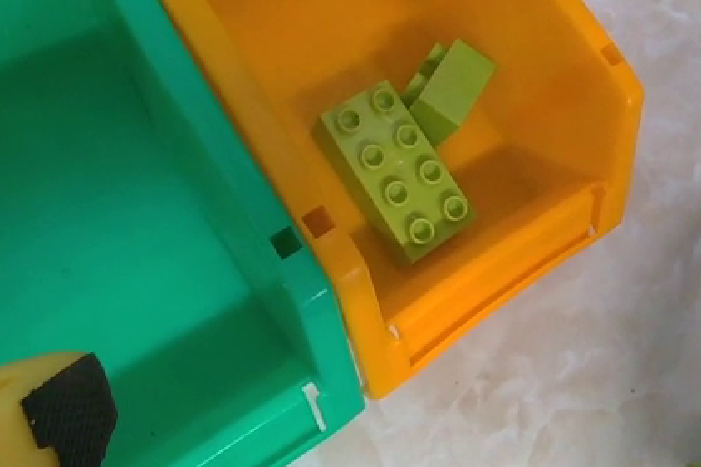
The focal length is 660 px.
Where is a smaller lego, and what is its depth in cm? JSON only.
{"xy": [455, 85], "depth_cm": 24.7}
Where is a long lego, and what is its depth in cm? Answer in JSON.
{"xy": [397, 167], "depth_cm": 24.3}
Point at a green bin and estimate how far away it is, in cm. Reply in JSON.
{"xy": [35, 213], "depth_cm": 22.2}
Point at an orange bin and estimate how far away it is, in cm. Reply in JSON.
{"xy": [542, 40], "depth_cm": 23.3}
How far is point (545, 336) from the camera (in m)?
0.268
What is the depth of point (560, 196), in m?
0.244
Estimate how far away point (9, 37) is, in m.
0.220
